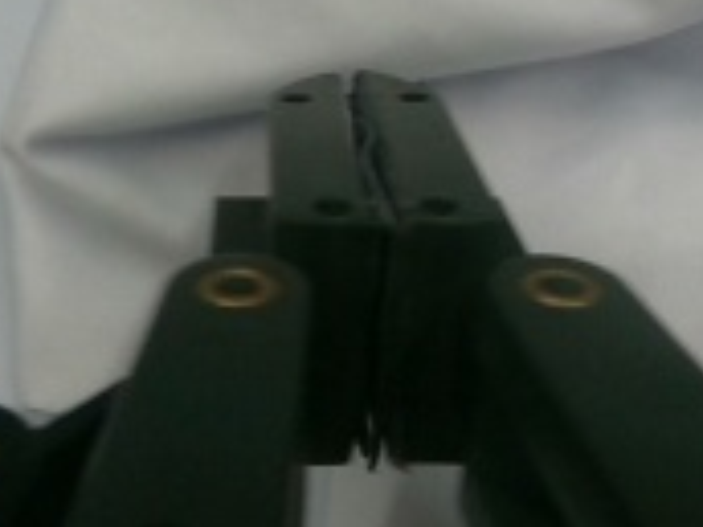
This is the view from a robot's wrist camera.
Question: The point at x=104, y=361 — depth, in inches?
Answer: 4.2 in

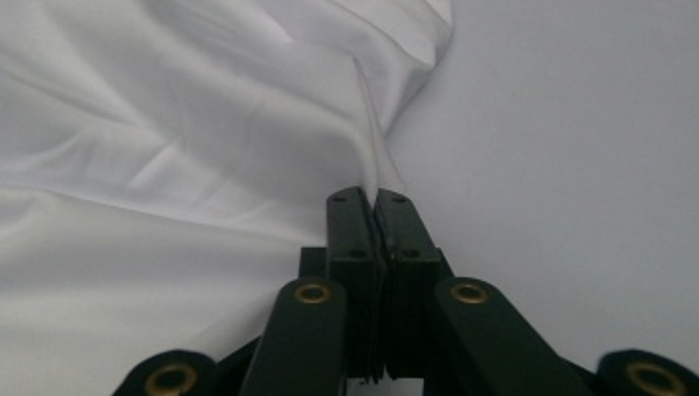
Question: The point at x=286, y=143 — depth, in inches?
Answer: 5.4 in

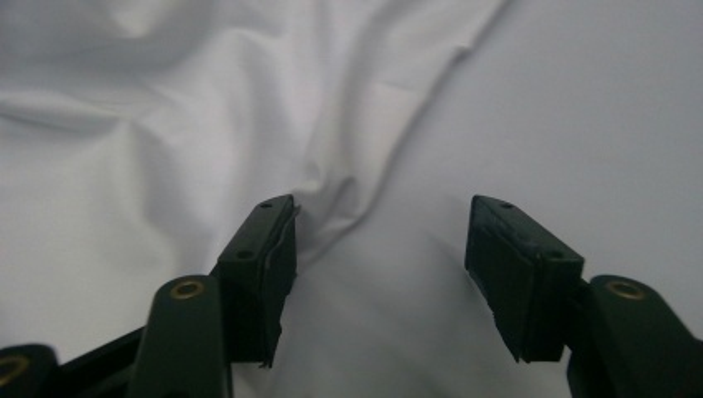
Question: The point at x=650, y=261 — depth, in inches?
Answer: 4.8 in

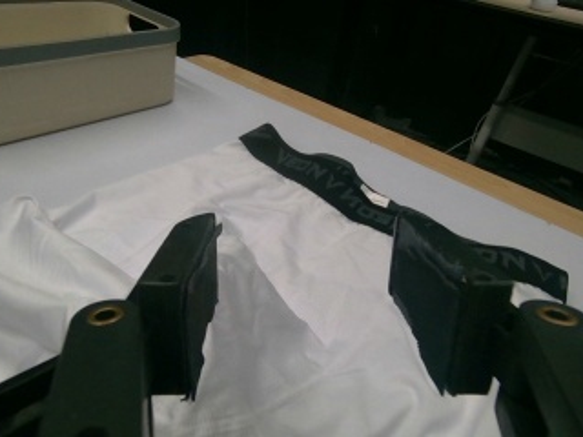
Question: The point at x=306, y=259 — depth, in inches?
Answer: 11.8 in

